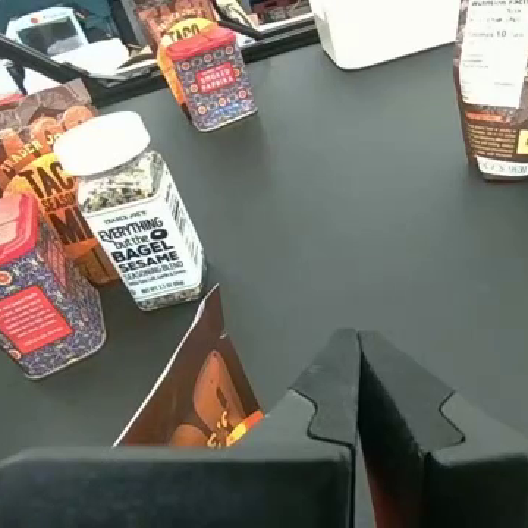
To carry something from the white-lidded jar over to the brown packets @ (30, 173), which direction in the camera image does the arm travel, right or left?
left
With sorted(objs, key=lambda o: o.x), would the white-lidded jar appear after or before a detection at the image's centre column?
before
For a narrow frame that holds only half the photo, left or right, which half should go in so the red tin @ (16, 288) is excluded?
right
